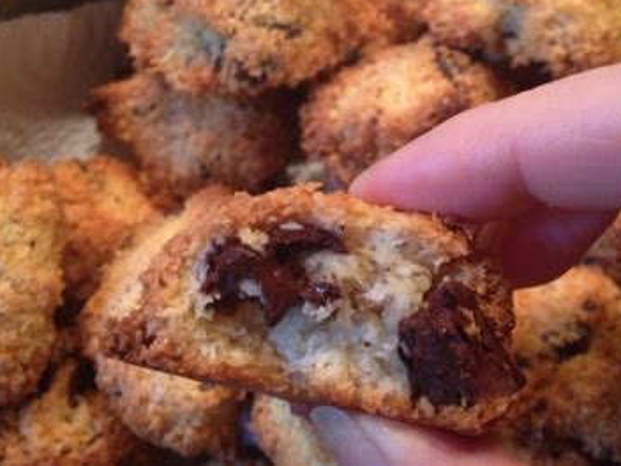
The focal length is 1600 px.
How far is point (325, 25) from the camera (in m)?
0.248
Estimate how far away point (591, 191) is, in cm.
20.5
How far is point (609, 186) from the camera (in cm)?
20.2
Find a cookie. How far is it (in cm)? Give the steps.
Position in the image: (329, 309)
Opposite edges: (142, 281), (508, 334)
Span in the image = √((508 - 142)² + (334 - 281)²) = 370 px
Physical span ≈ 4.5 cm
Depth = focal length · physical span / span in the image = 1600 · 4.5 / 370 = 19.5 cm
